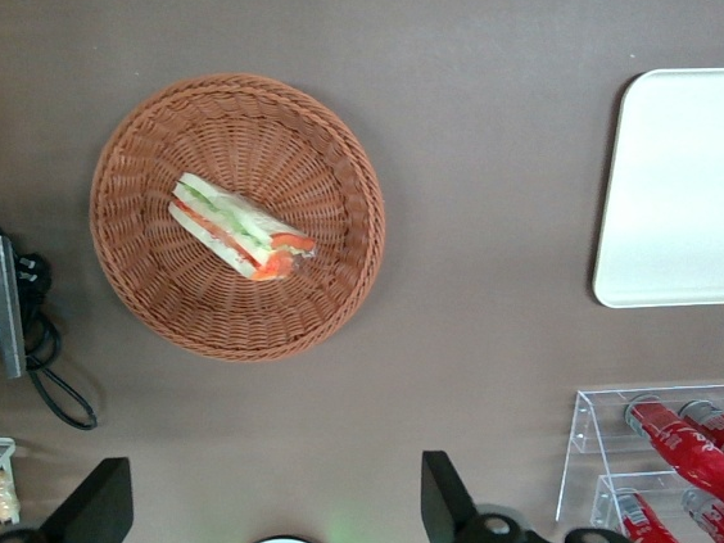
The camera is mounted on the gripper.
farther object (the round reddish-brown wicker basket near (x=318, y=322) | the sandwich near (x=240, y=229)) = The round reddish-brown wicker basket.
the cream tray near (x=684, y=188) depth from viewpoint = 22.5 in.
the point at (x=297, y=488) to the point at (x=349, y=259) depth separation = 5.0 in.
camera range to the point at (x=30, y=1) = 18.5 in.
sensor-to-point at (x=80, y=44) distance = 19.0 in.
measured depth of the point at (x=245, y=144) = 20.1 in.
